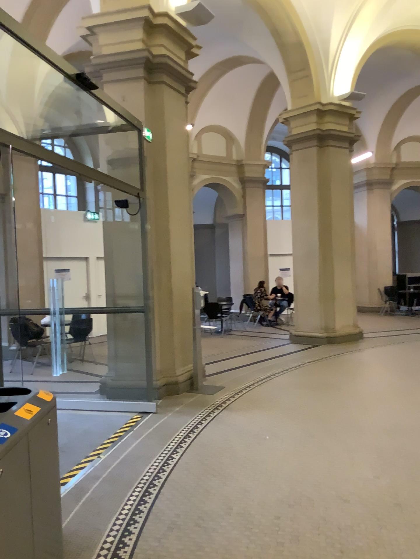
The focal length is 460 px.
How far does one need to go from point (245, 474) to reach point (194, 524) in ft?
2.44

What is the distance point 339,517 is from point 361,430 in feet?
5.26

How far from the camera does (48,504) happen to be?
193 centimetres

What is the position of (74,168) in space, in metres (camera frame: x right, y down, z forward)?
(-1.14, -0.92, 3.89)

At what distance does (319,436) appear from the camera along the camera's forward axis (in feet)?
13.8

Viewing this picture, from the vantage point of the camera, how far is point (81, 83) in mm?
3955

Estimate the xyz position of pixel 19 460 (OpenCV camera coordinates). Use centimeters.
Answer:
(-71, 68, 174)

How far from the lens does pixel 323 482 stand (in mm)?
3320

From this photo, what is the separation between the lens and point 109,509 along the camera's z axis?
10.0 feet

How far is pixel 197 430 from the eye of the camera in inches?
176

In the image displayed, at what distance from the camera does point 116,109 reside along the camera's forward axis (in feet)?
15.3

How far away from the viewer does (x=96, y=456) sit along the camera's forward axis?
391 centimetres

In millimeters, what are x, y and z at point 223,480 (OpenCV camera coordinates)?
(90, 1483, 3395)

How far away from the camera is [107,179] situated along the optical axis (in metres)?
4.50
